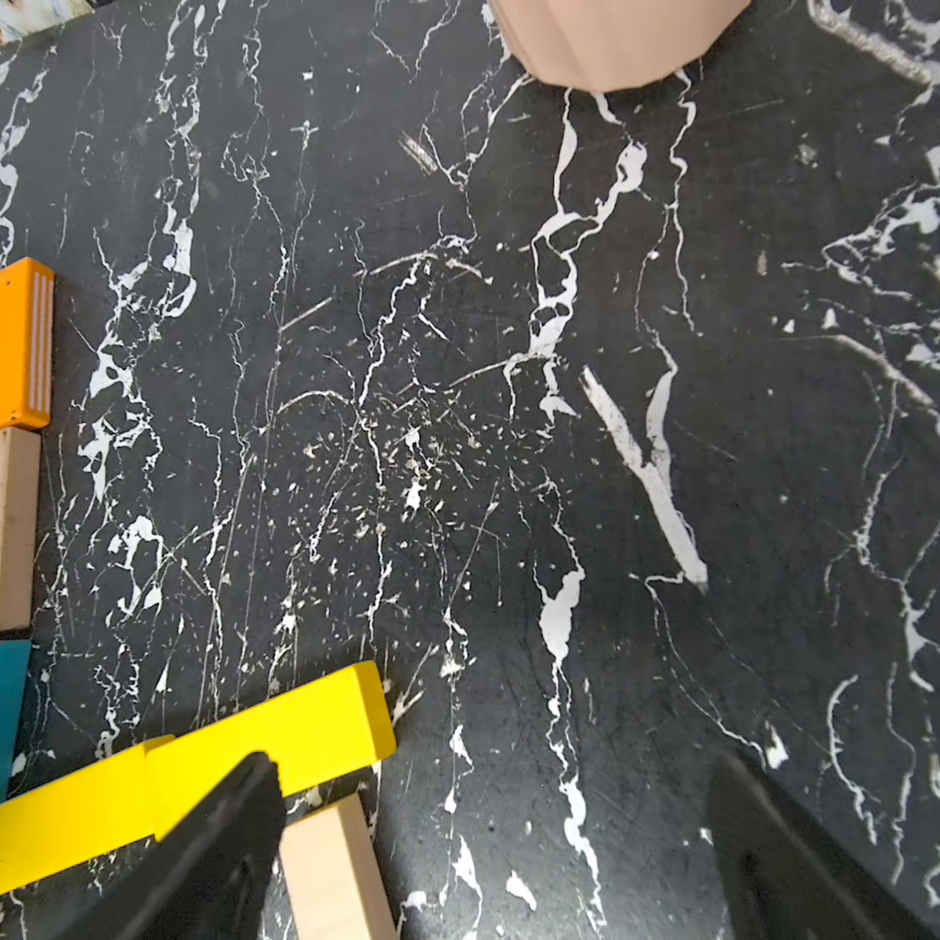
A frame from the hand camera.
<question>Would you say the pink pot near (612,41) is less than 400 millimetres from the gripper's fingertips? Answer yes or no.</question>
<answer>yes</answer>
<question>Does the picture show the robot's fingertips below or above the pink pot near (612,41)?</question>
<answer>below</answer>
